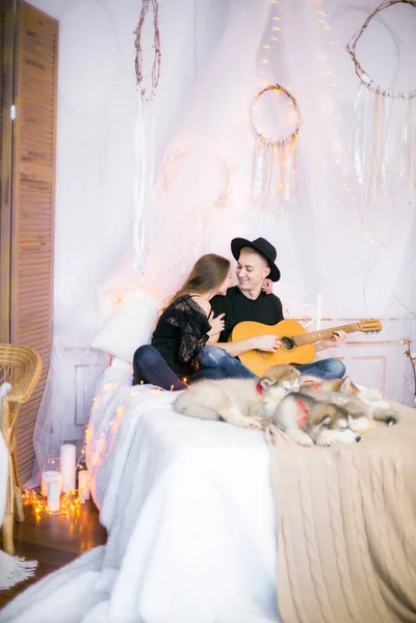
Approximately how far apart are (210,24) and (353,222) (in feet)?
4.83

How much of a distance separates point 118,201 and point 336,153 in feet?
4.64

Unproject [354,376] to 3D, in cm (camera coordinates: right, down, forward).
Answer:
(94, 42, 430)

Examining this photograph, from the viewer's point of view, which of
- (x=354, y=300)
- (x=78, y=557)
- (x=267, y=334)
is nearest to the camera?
(x=78, y=557)

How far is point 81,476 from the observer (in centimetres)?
331

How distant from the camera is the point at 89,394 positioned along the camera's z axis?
148 inches

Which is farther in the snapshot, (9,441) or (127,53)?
(127,53)

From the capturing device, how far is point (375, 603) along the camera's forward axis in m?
2.04

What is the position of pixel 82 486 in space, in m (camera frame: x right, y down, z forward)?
(-0.62, 0.87, 3.30)

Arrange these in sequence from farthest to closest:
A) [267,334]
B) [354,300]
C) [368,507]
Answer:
[354,300] → [267,334] → [368,507]

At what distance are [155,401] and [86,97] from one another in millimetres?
1859

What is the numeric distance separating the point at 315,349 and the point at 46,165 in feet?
5.73

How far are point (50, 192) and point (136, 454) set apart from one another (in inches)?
66.1

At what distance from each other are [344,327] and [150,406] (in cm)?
135

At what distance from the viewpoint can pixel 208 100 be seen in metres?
3.93

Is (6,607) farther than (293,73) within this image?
No

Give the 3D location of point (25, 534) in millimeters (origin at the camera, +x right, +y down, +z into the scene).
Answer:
(-774, 946, 2840)

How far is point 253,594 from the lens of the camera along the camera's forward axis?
206cm

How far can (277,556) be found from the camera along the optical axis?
204 centimetres

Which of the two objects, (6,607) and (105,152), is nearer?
(6,607)

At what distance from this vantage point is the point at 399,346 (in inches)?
173

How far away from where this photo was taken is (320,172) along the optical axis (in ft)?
13.7

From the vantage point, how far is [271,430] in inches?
89.4
